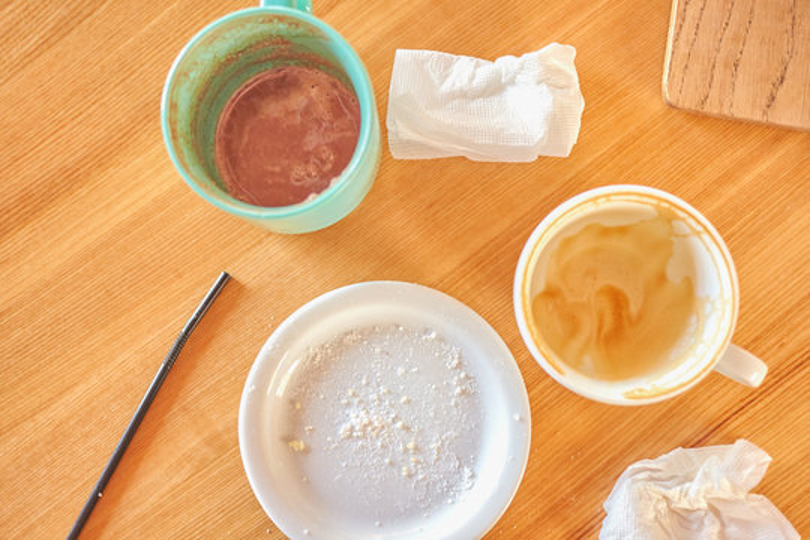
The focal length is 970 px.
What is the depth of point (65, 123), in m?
0.460
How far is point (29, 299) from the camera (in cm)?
46.2
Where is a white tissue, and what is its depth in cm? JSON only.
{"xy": [485, 105], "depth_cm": 45.3}
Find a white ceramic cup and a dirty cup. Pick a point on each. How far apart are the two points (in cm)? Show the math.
White ceramic cup: pixel (692, 264), depth ≈ 43.3 cm
Dirty cup: pixel (630, 297), depth ≈ 44.6 cm
Gap in the image plane ≈ 2.9 cm
Depth gap = 44.6 - 43.3 = 1.3 cm
Distance = √(gap in the image plane² + depth gap²) = √(2.9² + 1.3²) = 3.2 cm
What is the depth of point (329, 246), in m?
0.459
